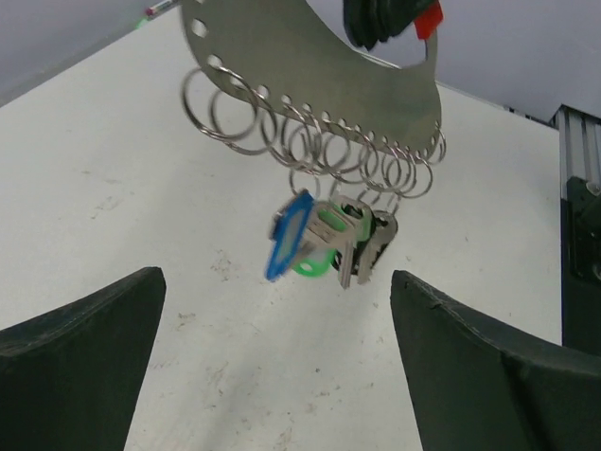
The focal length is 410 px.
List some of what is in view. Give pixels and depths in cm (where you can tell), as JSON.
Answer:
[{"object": "blue key", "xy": [291, 236]}, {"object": "keyring", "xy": [317, 64]}, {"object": "green key", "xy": [319, 266]}, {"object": "keys", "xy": [336, 243], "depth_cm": 19.9}]

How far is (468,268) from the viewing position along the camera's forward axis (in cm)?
46.9

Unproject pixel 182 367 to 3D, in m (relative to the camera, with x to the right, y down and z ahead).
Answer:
(-0.100, 0.119, 0.341)

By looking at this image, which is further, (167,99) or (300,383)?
(167,99)

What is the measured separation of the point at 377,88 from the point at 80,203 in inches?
14.63

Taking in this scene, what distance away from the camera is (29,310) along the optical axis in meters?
0.345

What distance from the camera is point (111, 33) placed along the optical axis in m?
0.672

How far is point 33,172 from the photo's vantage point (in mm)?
439

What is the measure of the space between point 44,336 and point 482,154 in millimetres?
638

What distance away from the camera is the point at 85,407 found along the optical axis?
0.303ft

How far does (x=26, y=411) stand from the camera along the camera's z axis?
7.2cm

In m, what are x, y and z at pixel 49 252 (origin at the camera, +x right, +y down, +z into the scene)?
(-0.240, 0.026, 0.383)

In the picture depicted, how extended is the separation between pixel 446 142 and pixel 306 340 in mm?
394

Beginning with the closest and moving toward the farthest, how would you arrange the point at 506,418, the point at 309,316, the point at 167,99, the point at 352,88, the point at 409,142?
the point at 506,418 < the point at 352,88 < the point at 409,142 < the point at 309,316 < the point at 167,99

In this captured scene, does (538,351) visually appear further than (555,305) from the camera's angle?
No

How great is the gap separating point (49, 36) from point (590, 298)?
782mm

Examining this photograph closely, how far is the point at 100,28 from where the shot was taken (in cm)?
65.2

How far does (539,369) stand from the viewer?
63 millimetres
